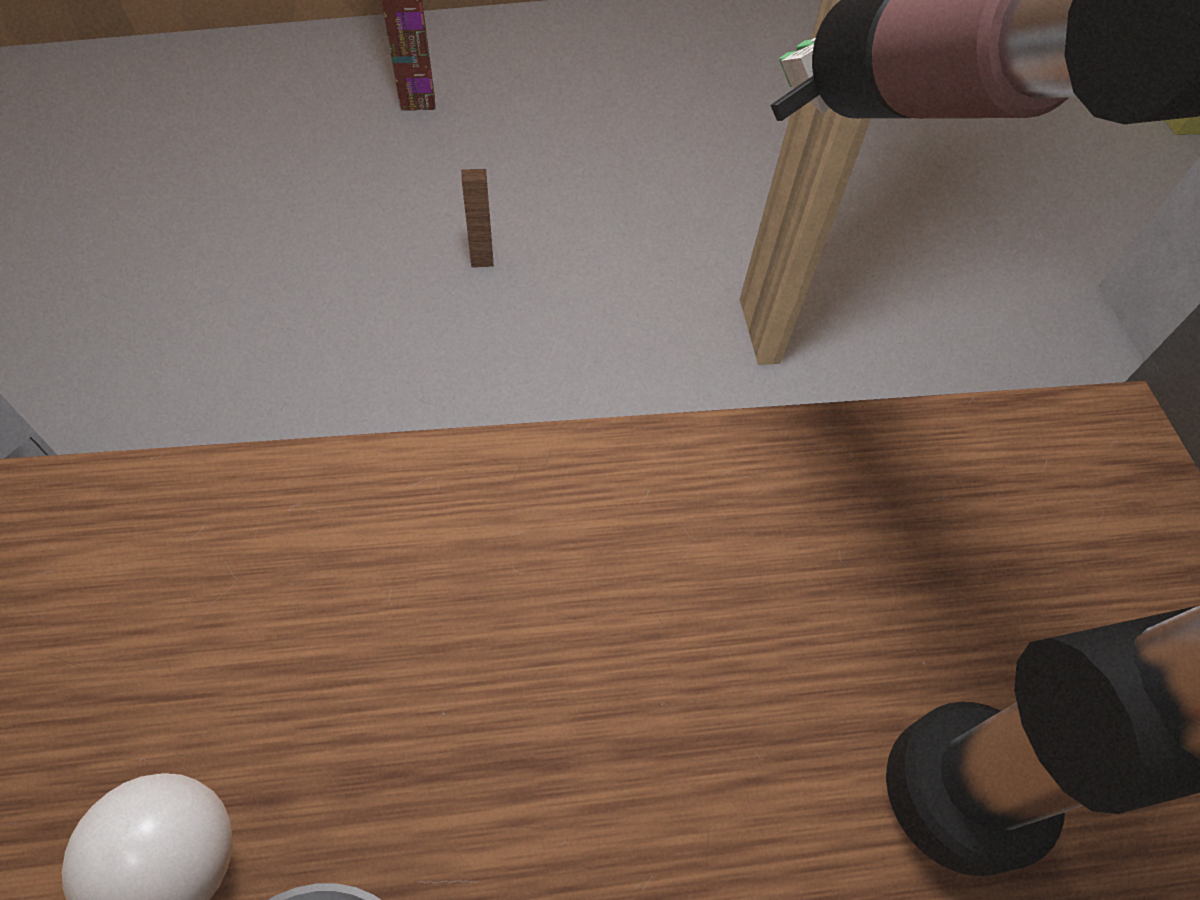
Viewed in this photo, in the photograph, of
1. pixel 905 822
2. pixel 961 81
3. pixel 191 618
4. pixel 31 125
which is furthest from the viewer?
pixel 31 125

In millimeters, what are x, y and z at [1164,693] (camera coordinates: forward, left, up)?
(256, -176, -76)

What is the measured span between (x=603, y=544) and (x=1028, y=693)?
0.822ft

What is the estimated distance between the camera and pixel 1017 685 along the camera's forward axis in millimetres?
313

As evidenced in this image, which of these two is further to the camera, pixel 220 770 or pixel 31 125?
pixel 31 125

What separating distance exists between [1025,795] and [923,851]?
88mm

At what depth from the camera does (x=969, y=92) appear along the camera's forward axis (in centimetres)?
32.8

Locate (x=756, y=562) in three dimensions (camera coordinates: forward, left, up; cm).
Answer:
(49.7, -9.5, -6.8)

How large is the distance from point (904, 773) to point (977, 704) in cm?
5.6

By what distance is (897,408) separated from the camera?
0.566m

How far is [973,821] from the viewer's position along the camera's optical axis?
0.389m

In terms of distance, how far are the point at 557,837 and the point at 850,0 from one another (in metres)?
0.435

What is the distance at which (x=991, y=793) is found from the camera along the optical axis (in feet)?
1.187

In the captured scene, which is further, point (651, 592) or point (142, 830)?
point (651, 592)

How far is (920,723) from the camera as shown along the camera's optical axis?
41.7cm

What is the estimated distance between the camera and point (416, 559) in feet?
1.596

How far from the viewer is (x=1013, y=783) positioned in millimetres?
344

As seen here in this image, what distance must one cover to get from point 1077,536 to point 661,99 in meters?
1.976

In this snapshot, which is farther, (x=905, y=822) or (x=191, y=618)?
(x=191, y=618)

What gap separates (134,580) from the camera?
0.471 metres

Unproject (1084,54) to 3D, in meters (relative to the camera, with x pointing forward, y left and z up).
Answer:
(0.270, -0.159, 0.130)

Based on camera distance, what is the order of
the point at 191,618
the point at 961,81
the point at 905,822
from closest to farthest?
the point at 961,81 → the point at 905,822 → the point at 191,618

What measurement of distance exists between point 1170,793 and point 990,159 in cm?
223.3
